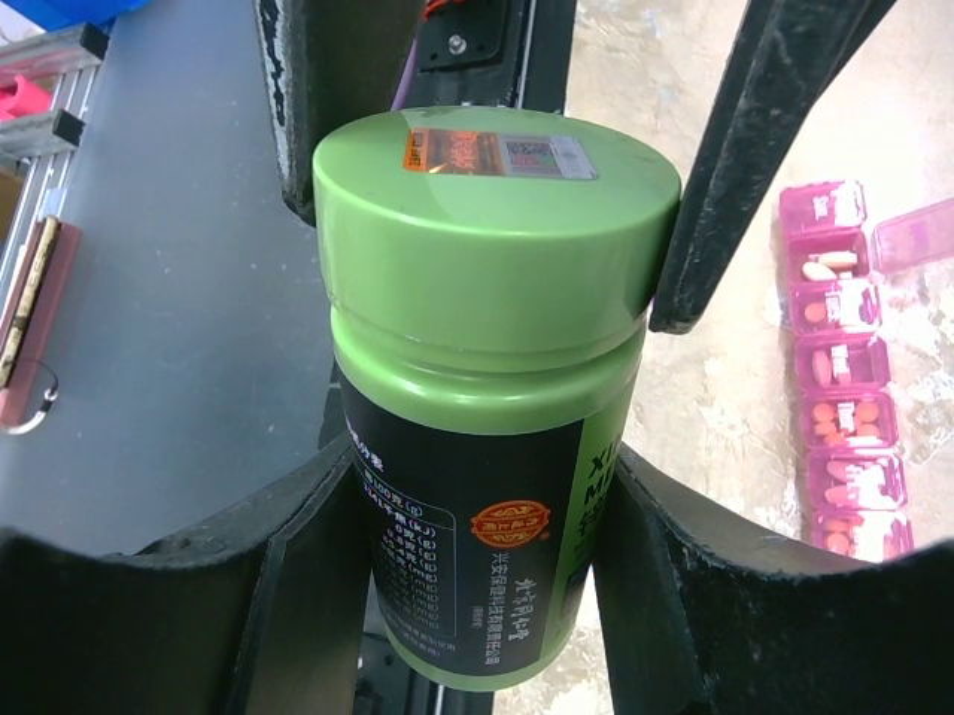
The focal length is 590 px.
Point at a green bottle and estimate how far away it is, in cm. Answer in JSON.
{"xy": [495, 239], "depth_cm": 6.2}
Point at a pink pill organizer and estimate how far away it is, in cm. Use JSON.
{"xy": [856, 484], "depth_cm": 27.3}
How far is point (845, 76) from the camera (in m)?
0.34
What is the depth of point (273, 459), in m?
0.43
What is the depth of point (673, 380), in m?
0.34
